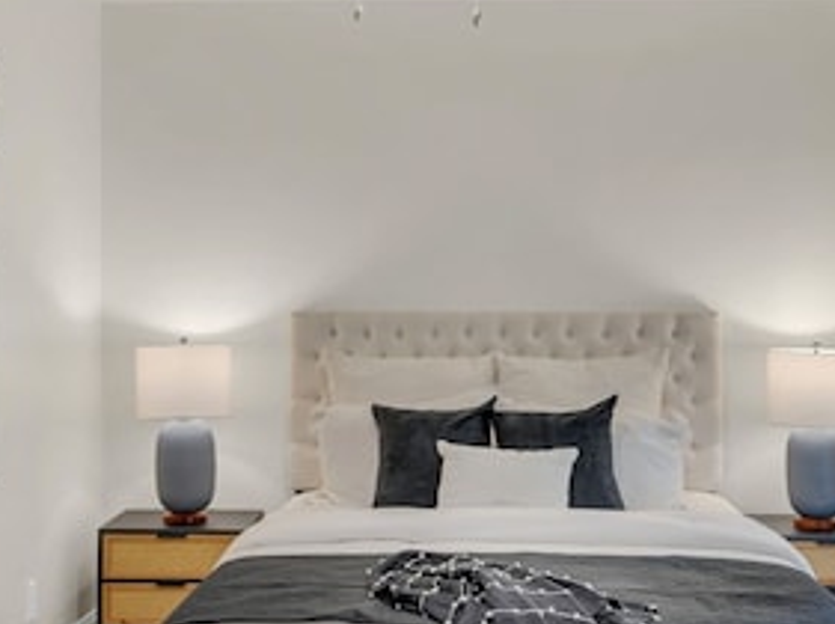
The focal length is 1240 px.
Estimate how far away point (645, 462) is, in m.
4.352
